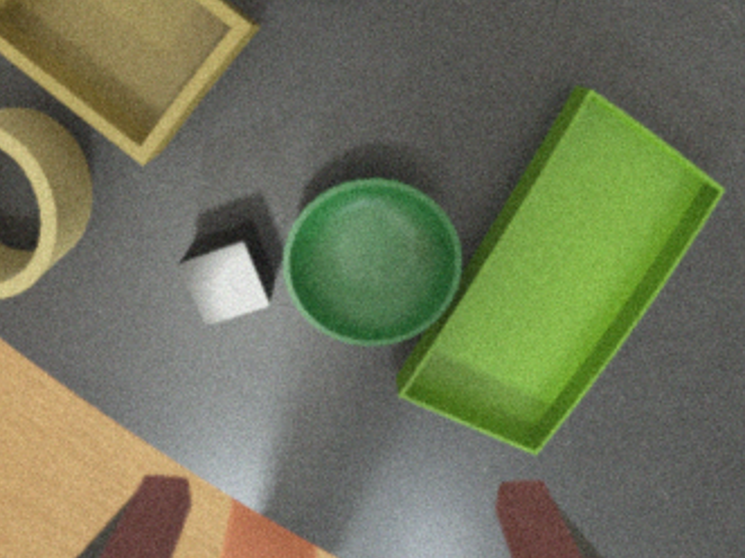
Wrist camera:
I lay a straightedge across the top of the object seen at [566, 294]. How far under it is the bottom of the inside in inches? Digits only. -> 0.7
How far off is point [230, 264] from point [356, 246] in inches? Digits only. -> 2.7
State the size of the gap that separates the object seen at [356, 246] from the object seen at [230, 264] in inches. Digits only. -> 0.4
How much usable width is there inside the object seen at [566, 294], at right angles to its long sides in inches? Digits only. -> 3.7
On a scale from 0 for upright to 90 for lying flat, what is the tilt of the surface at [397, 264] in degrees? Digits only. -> 89
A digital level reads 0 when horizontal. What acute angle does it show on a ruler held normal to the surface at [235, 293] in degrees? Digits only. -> 90
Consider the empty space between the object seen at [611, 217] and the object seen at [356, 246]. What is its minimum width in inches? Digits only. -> 0.3
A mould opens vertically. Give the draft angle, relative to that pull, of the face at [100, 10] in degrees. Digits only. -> 90
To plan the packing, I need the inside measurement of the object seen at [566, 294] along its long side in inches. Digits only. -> 7.4
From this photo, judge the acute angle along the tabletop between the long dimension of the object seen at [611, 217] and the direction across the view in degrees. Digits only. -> 62
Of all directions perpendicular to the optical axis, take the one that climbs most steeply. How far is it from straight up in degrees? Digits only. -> 67
